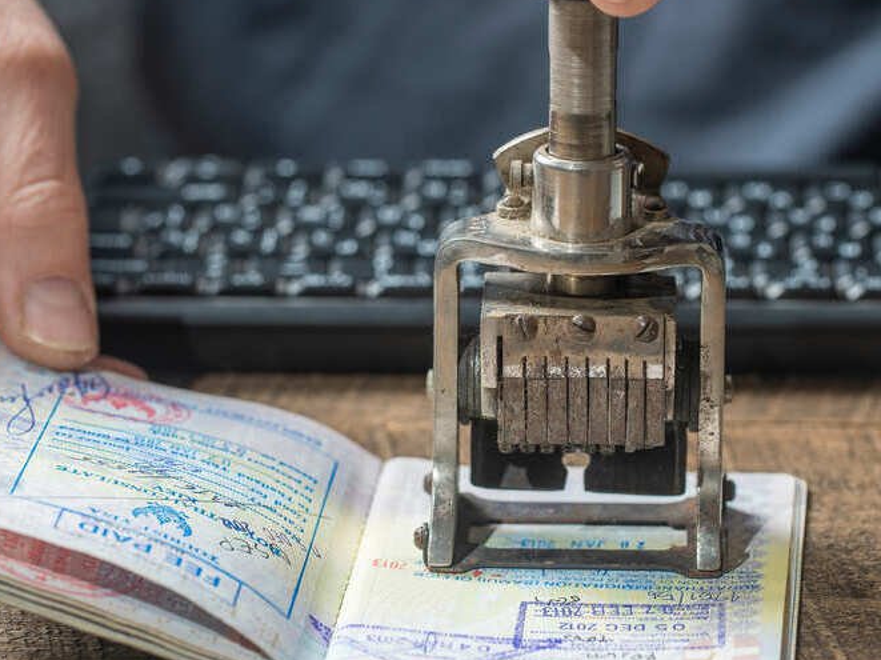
required jaw opening for the metal stamp frame at (445, 400) (centimeters) = 5.4
estimated depth of the metal stamp at (576, 332) (centimeters) = 47.2
3D distance between the passport booklet at (315, 559) and the metal stamp at (576, 332) (centimeters) = 6.8
measured depth of the passport booklet at (315, 559) (centimeters) = 48.8
